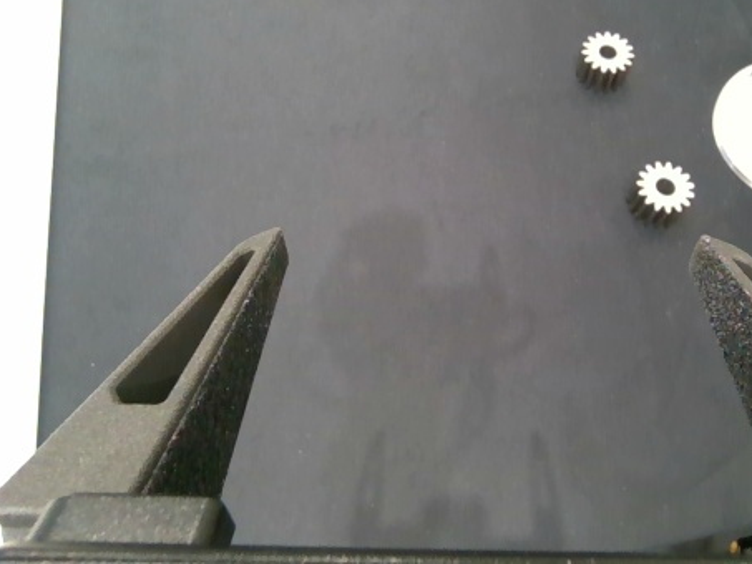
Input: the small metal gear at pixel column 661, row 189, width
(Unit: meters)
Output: 0.040 m.
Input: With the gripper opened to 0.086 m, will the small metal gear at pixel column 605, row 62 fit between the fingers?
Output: Yes.
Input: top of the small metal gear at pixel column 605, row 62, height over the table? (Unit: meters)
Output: 0.026 m.
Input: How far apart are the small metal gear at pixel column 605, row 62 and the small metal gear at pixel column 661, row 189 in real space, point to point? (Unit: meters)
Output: 0.115 m.
